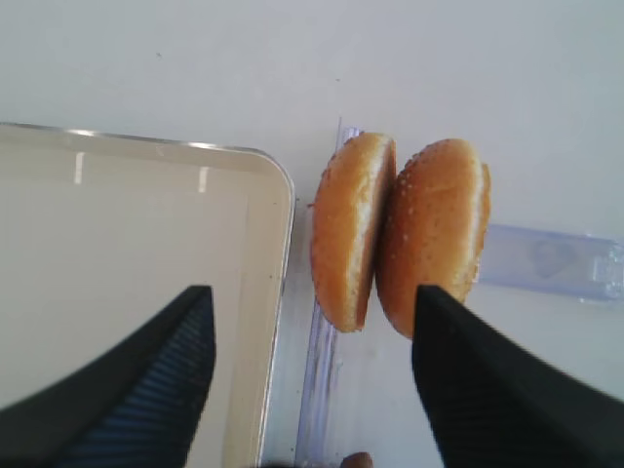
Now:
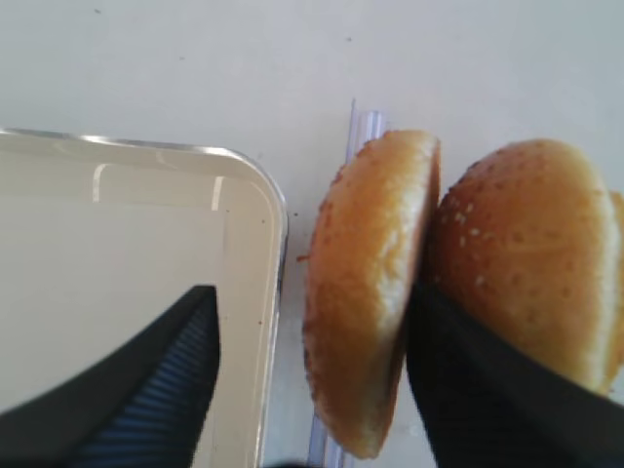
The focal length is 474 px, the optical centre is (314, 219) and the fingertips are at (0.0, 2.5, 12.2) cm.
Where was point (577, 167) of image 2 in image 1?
[464, 149]
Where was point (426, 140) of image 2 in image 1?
[385, 137]
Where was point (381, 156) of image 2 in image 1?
[358, 142]
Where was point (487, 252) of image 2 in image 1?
[415, 194]
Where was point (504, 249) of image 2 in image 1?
[423, 191]
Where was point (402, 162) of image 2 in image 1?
[370, 144]
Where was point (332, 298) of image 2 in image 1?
[330, 218]
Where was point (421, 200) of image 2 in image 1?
[380, 164]
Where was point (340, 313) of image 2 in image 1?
[334, 225]
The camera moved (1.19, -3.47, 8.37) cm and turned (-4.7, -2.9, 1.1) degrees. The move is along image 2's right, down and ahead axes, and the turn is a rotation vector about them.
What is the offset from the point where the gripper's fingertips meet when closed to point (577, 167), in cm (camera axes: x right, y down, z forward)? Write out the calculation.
In image 1: (464, 149)
Lens distortion: small
With the camera's turn undone = (464, 149) rotated by (4.7, 2.9, -1.1) degrees = (492, 104)
Shift in x = 492 - 577 = -85 px
Pixels from centre = 492 - 314 = 178 px
Depth = (focal length * move right - pixels from centre * move ahead) / shift = (474 * 1.19 - 178 * 8.37) / (-85) = (564.06 - 1489.86) / (-85) = -925.8 / (-85) = 10.9 cm
Right of the camera = (x - centre x) * depth / focal length = (577 - 314) * 10.9 / 474 = 6.0 cm
Down from the camera = (y - centre y) * depth / focal length = (167 - 219) * 10.9 / 474 = -1.2 cm
Offset = (right, down, depth) - fingertips = (6.0, -1.2, 10.9) - (0.0, 2.5, 12.2) = (6.0, -3.7, -1.3) cm
Would the fingertips close on that exact spot? no
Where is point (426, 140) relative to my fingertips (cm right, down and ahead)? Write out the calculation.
In image 1: (385, 137)
Lens distortion: small
With the camera's turn undone = (385, 137) rotated by (4.7, 2.9, -1.1) degrees = (409, 94)
Shift in y = 94 - 140 = -46 px
Pixels from centre = 94 - 219 = -125 px
Depth = (focal length * move down - pixels from centre * move ahead) / shift = (474 * (-3.47) - (-125) * 8.37) / (-46) = (-1644.78 - (-1046.25)) / (-46) = -598.53 / (-46) = 13.0 cm
Right of the camera = (x - centre x) * depth / focal length = (426 - 314) * 13.0 / 474 = 3.1 cm
Down from the camera = (y - centre y) * depth / focal length = (140 - 219) * 13.0 / 474 = -2.2 cm
Offset = (right, down, depth) - fingertips = (3.1, -2.2, 13.0) - (0.0, 2.5, 12.2) = (3.1, -4.7, 0.8) cm
Would the fingertips close on that exact spot? no
